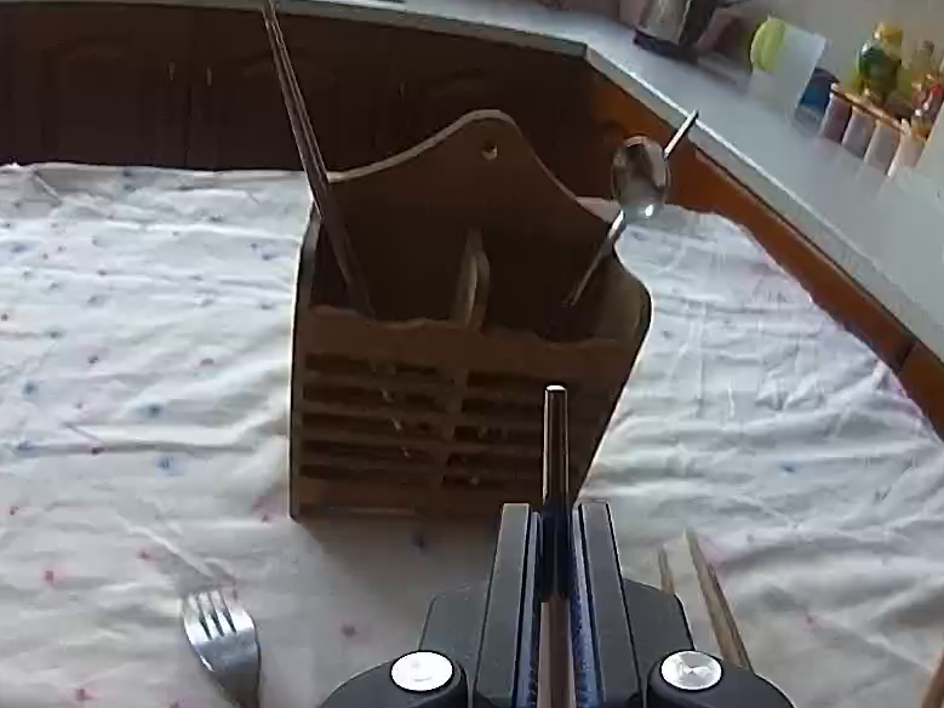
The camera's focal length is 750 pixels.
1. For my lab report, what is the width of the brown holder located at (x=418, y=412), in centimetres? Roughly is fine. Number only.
15
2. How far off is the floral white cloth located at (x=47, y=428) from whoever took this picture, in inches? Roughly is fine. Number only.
13
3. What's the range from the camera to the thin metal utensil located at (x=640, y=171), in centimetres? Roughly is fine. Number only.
34
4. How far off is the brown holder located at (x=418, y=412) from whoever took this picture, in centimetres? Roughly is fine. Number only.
32
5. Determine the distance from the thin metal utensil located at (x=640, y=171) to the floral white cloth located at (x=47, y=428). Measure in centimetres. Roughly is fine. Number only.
33
